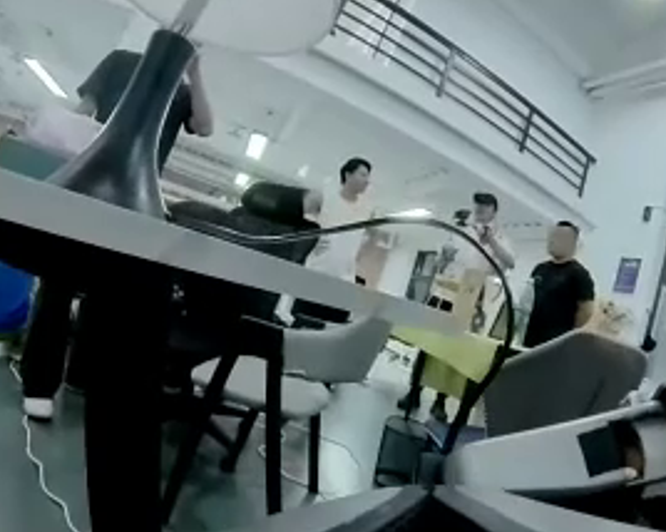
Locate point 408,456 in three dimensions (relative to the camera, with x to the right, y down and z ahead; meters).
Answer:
(0.296, 0.806, 1.442)

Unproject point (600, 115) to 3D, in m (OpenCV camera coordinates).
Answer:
(3.685, -2.302, 4.375)

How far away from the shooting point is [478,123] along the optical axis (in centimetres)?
362.9

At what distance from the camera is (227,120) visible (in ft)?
14.223

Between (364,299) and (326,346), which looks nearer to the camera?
(364,299)

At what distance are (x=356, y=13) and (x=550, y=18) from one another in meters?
2.613

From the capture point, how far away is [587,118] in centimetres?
438.5

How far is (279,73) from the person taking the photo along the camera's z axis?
3140 mm

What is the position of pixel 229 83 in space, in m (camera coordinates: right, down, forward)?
(-1.023, -1.735, 3.532)

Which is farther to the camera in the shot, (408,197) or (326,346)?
(408,197)

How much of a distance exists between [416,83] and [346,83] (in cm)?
68.2

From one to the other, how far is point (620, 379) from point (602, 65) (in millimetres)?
5572

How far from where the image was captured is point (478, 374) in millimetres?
1069

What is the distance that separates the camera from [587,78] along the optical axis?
168.73 inches

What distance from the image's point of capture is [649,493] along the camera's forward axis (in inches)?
3.82

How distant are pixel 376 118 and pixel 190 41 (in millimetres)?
3338

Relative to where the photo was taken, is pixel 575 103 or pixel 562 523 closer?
pixel 562 523

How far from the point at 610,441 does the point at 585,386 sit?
2.351 ft

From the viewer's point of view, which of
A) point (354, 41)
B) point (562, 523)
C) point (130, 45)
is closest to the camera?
point (562, 523)

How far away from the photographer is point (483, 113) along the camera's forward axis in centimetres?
383.4

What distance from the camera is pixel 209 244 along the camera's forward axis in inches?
6.08

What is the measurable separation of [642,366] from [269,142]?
4.454 meters

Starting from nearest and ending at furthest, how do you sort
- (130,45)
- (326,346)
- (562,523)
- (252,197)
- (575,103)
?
(562,523)
(326,346)
(252,197)
(130,45)
(575,103)
